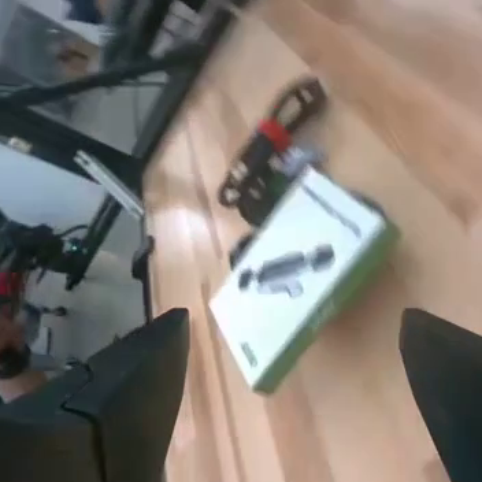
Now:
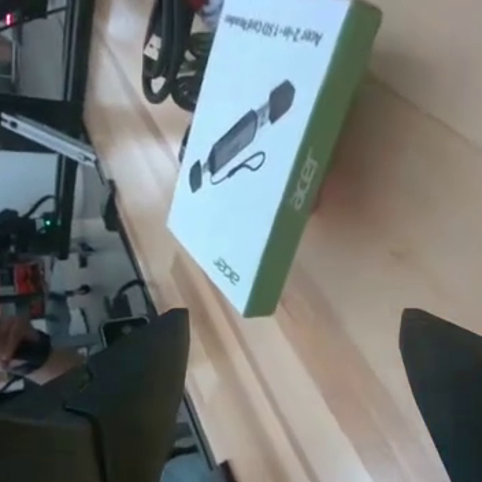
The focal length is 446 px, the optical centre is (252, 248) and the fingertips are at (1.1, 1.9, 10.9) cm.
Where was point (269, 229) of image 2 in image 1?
[287, 336]
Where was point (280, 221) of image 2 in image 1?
[299, 335]
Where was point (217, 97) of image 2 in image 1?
[279, 234]
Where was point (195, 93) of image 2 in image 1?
[260, 218]
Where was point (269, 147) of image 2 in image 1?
[307, 286]
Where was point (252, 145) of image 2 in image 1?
[296, 279]
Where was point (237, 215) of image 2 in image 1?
[269, 319]
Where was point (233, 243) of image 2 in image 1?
[260, 336]
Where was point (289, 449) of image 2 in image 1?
out of view
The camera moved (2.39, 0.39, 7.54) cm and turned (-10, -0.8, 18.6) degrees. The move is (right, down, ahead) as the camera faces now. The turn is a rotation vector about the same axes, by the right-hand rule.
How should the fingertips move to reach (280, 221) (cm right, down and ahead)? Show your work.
Same point in image 1: (299, 335)
Lens distortion: small
Without the rotation = (299, 335) rotated by (10, 0.8, -18.6) degrees = (317, 237)
Disparity in x = 317 - 280 = 37 px
Pixels from centre = 317 - 252 = 65 px
Depth = (focal length * move right - pixels from centre * move ahead) / disparity = (446 * 2.39 - 65 * 7.54) / 37 = (1065.94 - 490.1) / 37 = 575.84 / 37 = 15.6 cm
Right of the camera = (x - centre x) * depth / focal length = (280 - 252) * 15.6 / 446 = 1.0 cm
Down from the camera = (y - centre y) * depth / focal length = (221 - 248) * 15.6 / 446 = -0.9 cm
From the fingertips = (right, down, depth) - fingertips = (1.0, -0.9, 15.6) - (1.1, 1.9, 10.9) = (-0.1, -2.8, 4.7) cm
Would closing now pinch that exact spot? no
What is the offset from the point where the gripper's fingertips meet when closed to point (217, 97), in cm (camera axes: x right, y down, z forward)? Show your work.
Same point in image 1: (279, 234)
Lens distortion: small
Without the rotation = (279, 234) rotated by (10, 0.8, -18.6) degrees = (267, 147)
Disparity in x = 267 - 217 = 50 px
Pixels from centre = 267 - 252 = 15 px
Depth = (focal length * move right - pixels from centre * move ahead) / disparity = (446 * 2.39 - 15 * 7.54) / 50 = (1065.94 - 113.1) / 50 = 952.84 / 50 = 19.1 cm
Right of the camera = (x - centre x) * depth / focal length = (217 - 252) * 19.1 / 446 = -1.5 cm
Down from the camera = (y - centre y) * depth / focal length = (97 - 248) * 19.1 / 446 = -6.5 cm
From the fingertips = (right, down, depth) - fingertips = (-1.5, -6.5, 19.1) - (1.1, 1.9, 10.9) = (-2.6, -8.4, 8.2) cm
Would closing now pinch that exact spot? no
